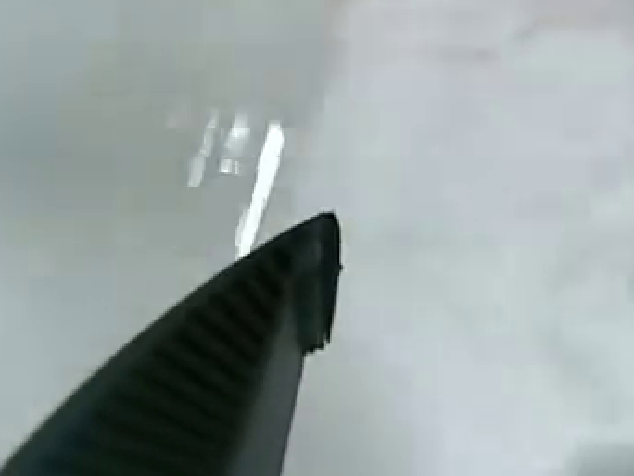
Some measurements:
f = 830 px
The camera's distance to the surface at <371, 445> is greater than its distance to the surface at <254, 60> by 1.8 in.
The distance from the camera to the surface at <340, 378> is 9.4 in.
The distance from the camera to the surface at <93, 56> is 8.2 in.
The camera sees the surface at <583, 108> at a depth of 7.8 in.
